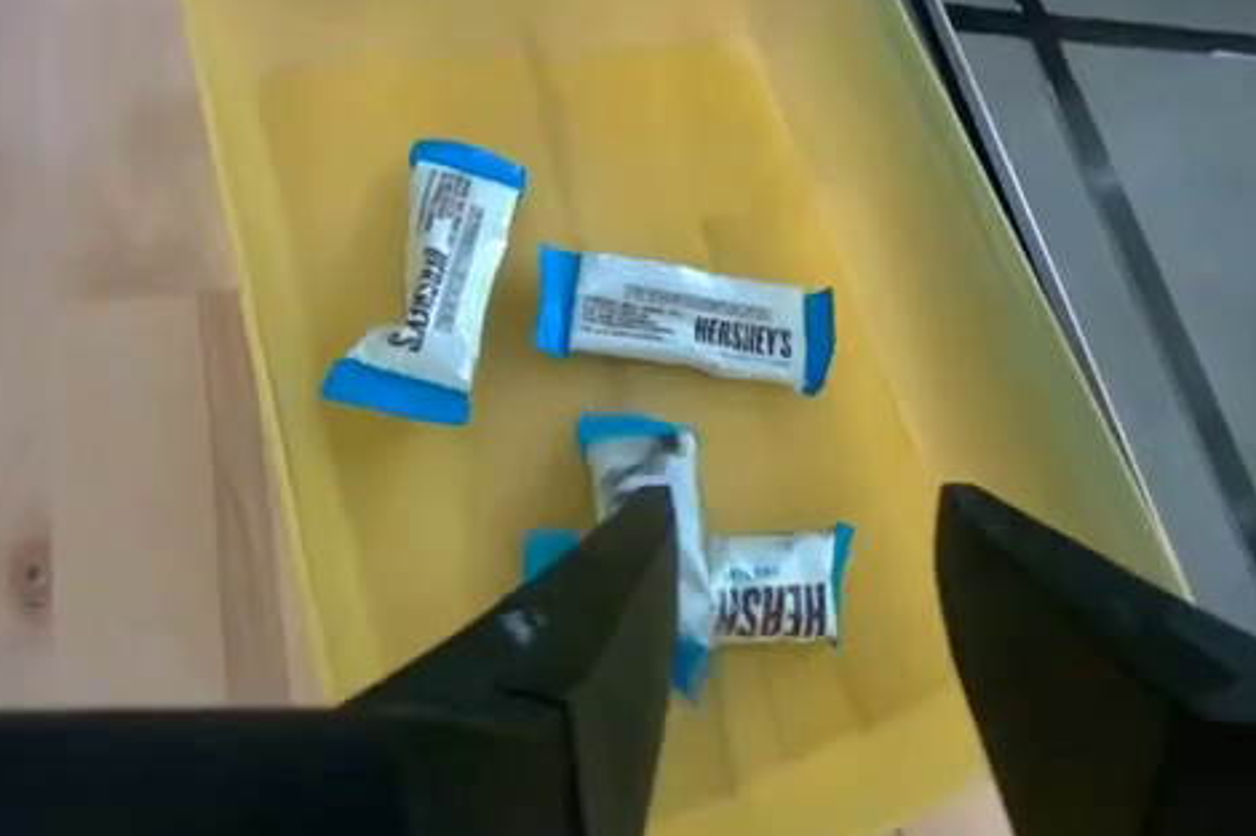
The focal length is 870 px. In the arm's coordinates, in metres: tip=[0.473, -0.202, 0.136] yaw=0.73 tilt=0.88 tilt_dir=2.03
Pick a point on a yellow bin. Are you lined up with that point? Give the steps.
Yellow bin: pixel (672, 52)
Going straight down, the gripper lands at: (626, 682)
Gap right in the image ≈ 0.000 m
Gap up in the image ≈ 0.210 m
Image right, in the arm's axes = (cos(yaw), sin(yaw)) = (cos(0.73), sin(0.73)) = (0.745, 0.667)
Image up, in the arm's axes = (-sin(yaw), cos(yaw)) = (-0.667, 0.745)
Move = gap right * image right + gap up * image up = 0.000 * (0.745, 0.667) + 0.210 * (-0.667, 0.745) = (-0.140, 0.156) m
Target = tip + move = (0.473, -0.202) + (-0.140, 0.156) = (0.333, -0.046) m
Distance to move = sqrt((-0.140)^2 + 0.156^2) = 0.210 m
Lined up (within 0.02 m)? 0.210 >= 0.02, so no
